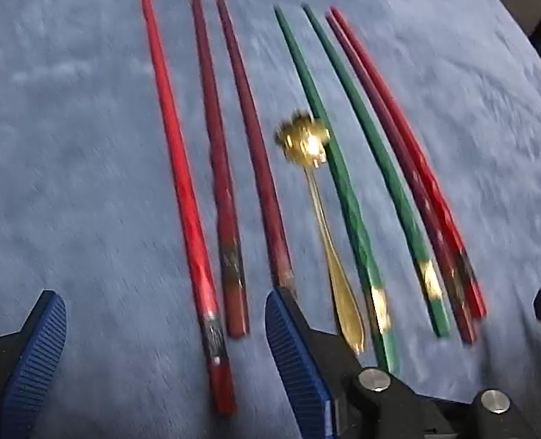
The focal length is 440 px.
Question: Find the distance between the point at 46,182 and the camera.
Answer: About 164 millimeters.

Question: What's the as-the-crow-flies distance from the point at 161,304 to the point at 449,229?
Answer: About 160 millimeters.

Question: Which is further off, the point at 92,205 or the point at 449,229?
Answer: The point at 449,229.

